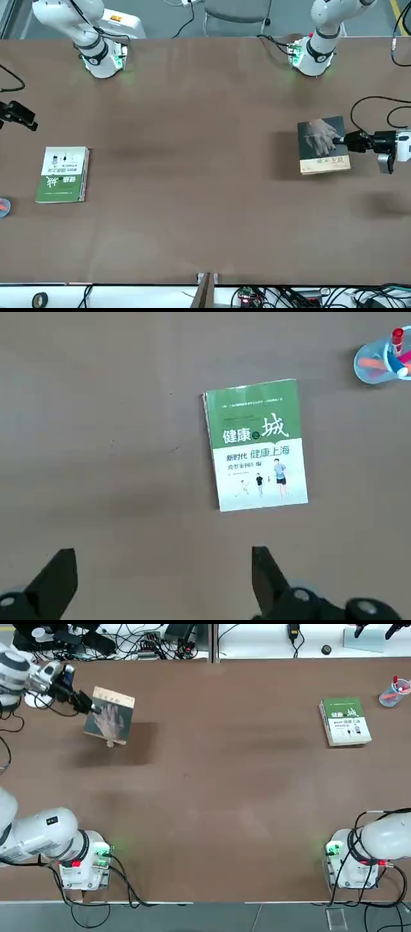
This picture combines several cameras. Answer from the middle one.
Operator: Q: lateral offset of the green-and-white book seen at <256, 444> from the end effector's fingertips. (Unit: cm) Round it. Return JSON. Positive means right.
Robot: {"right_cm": 15}
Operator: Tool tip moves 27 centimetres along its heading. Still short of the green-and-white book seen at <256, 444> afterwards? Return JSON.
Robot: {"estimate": true}
